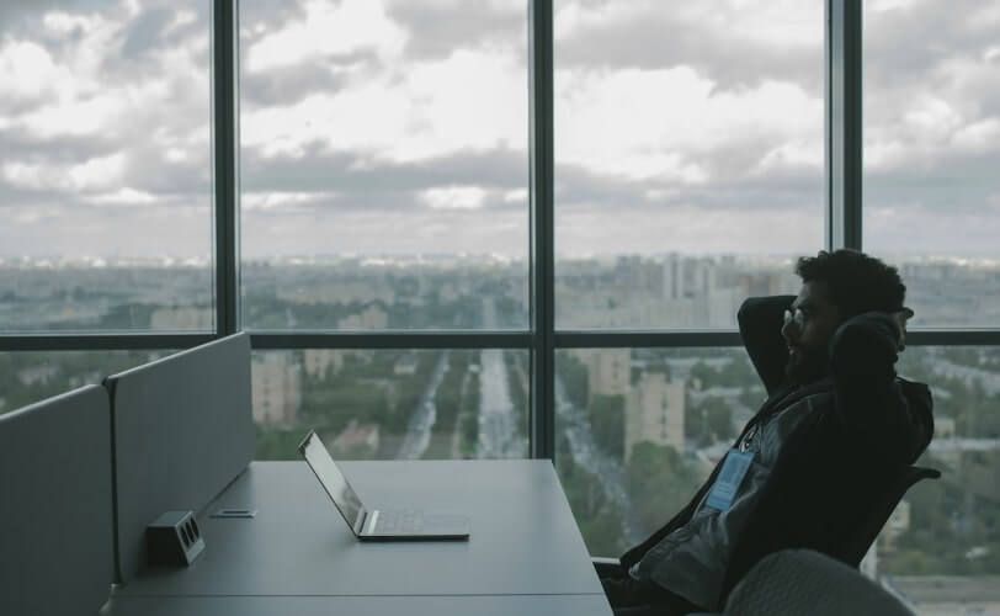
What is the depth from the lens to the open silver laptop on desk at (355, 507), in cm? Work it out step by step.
Opposite edges: (300, 443), (467, 539)
Real size parallel to the image plane ≈ 43.4 cm
Apparent size = √((467 - 300)² + (539 - 443)²) = 193 px
Focal length ≈ 930 px
Depth = focal length · real size / apparent size = 930 · 43.4 / 193 = 209.1 cm
